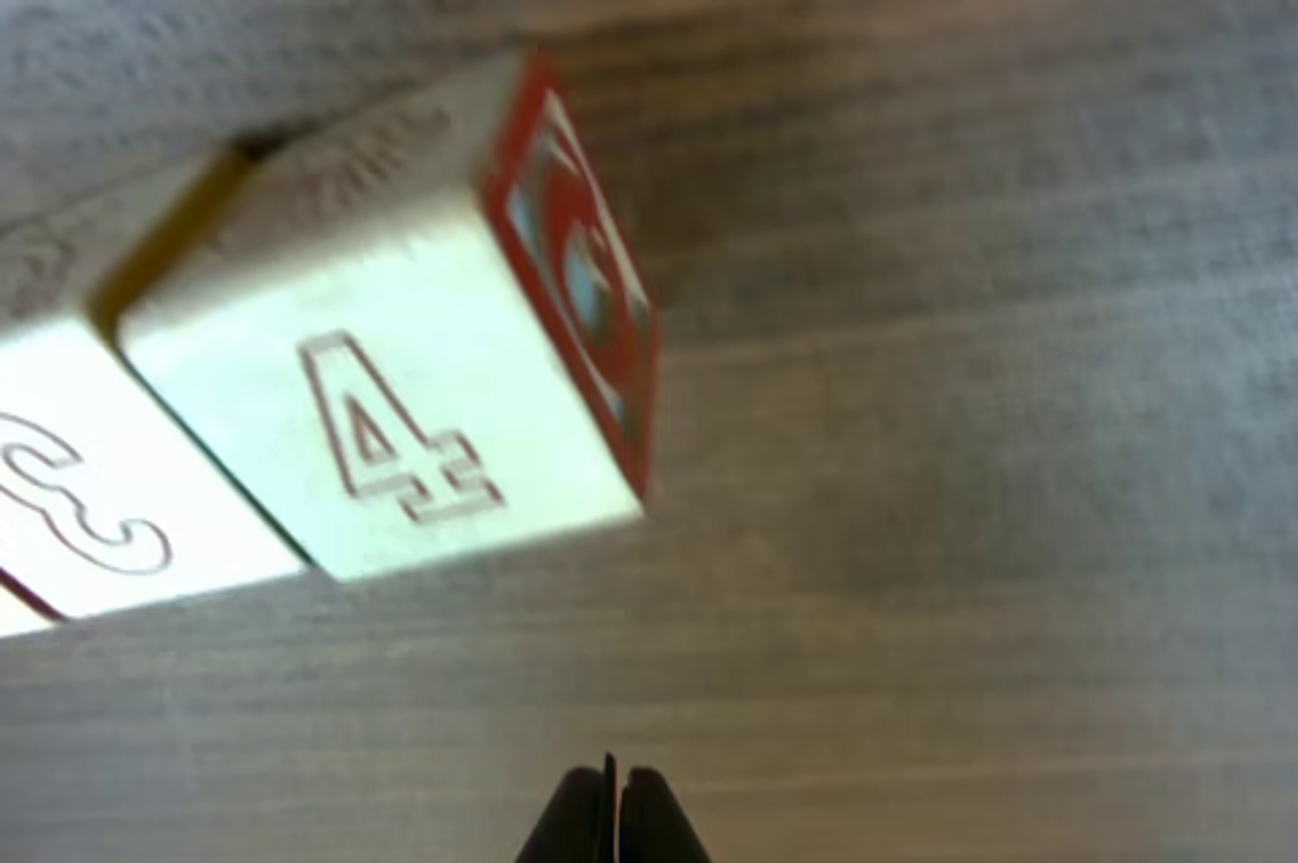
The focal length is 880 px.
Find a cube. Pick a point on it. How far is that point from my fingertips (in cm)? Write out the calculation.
Where the fingertips would meet: at (614, 809), depth ≈ 9.5 cm
Cube: at (392, 340), depth ≈ 6.0 cm
Forward = object depth - fingertip depth = 6.0 - 9.5 = -3.5 cm
Right of the fingertips ≈ -1.5 cm
Down from the fingertips ≈ -4.5 cm
Straight-line distance = sqrt(forward^2 + right^2 + down^2) = sqrt((-3.5)^2 + (-1.5)^2 + (-4.5)^2) = 5.9 cm
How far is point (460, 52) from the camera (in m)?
0.075
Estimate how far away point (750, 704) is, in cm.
14.1
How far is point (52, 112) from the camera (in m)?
0.081
